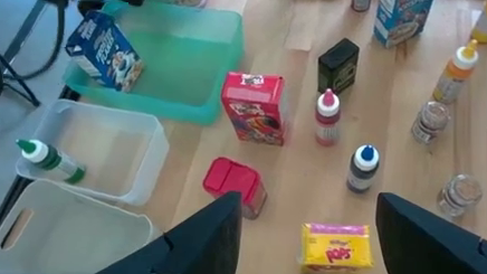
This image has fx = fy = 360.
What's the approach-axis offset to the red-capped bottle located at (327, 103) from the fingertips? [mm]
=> 350 mm
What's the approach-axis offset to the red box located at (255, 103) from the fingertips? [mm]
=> 345 mm
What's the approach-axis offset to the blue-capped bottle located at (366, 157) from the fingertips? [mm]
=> 293 mm
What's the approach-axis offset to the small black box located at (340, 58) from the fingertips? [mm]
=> 421 mm
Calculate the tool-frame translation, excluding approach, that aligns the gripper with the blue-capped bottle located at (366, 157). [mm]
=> 95 mm to the right / 101 mm down
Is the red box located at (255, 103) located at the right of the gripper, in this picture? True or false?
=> false
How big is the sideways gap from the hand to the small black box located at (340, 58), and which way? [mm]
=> 80 mm to the right
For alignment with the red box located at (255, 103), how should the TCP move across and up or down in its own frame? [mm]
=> 36 mm to the left / 50 mm down
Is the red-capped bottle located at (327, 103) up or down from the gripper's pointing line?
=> down
